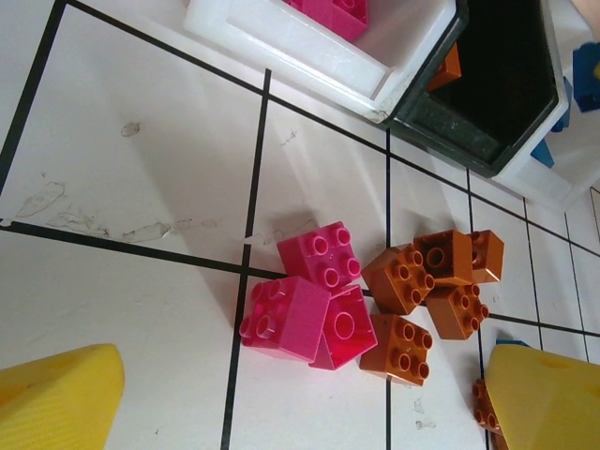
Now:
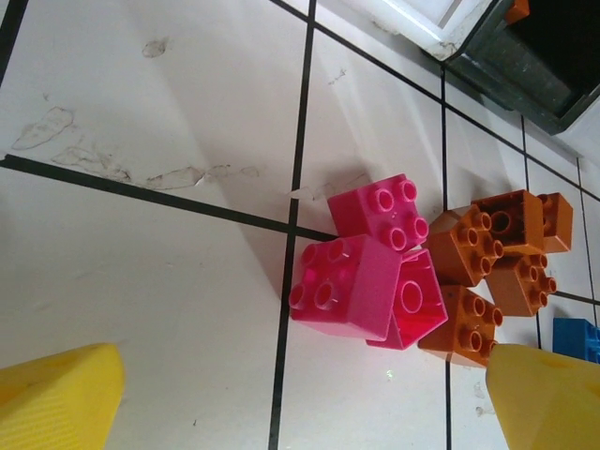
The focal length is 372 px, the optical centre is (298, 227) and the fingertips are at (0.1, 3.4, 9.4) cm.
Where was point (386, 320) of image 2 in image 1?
[315, 346]
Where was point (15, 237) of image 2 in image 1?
[16, 285]
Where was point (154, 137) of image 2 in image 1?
[128, 201]
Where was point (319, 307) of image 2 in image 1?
[259, 335]
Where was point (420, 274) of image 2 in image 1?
[353, 306]
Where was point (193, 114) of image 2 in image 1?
[162, 180]
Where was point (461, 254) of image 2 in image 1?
[395, 287]
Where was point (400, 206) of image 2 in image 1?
[336, 249]
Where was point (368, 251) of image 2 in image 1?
[300, 290]
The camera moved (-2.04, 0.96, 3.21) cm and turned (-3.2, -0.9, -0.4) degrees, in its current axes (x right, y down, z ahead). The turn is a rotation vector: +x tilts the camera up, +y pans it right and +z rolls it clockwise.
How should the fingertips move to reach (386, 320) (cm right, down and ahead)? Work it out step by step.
Match in image 1: (315, 346)
Lens distortion: small
Without the rotation = (315, 346) rotated by (3.2, 0.9, 0.4) degrees = (320, 324)
Parallax in x = 320 - 386 = -66 px
Pixels from centre = 320 - 298 = 22 px
Depth = (focal length · move right - pixels from centre · move ahead) / parallax = (372 · (-2.04) - 22 · 3.21) / (-66) = (-758.88 - 70.62) / (-66) = -829.5 / (-66) = 12.6 cm
Right of the camera = (x - centre x) · depth / focal length = (386 - 298) · 12.6 / 372 = 3.0 cm
Down from the camera = (y - centre y) · depth / focal length = (320 - 227) · 12.6 / 372 = 3.1 cm
Offset = (right, down, depth) - fingertips = (3.0, 3.1, 12.6) - (0.1, 3.4, 9.4) = (2.9, -0.3, 3.2) cm
Between the fingers? no
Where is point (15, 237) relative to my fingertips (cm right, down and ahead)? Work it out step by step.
Match in image 1: (16, 285)
Lens distortion: small
Without the rotation = (16, 285) rotated by (3.2, 0.9, 0.4) degrees = (27, 261)
Parallax in y = 261 - 237 = 24 px
Pixels from centre = 261 - 227 = 34 px
Depth = (focal length · move down - pixels from centre · move ahead) / parallax = (372 · 0.96 - 34 · 3.21) / 24 = (357.12 - 109.14) / 24 = 247.98 / 24 = 10.3 cm
Right of the camera = (x - centre x) · depth / focal length = (15 - 298) · 10.3 / 372 = -7.8 cm
Down from the camera = (y - centre y) · depth / focal length = (237 - 227) · 10.3 / 372 = 0.3 cm
Offset = (right, down, depth) - fingertips = (-7.8, 0.3, 10.3) - (0.1, 3.4, 9.4) = (-7.9, -3.1, 0.9) cm
Between the fingers? no
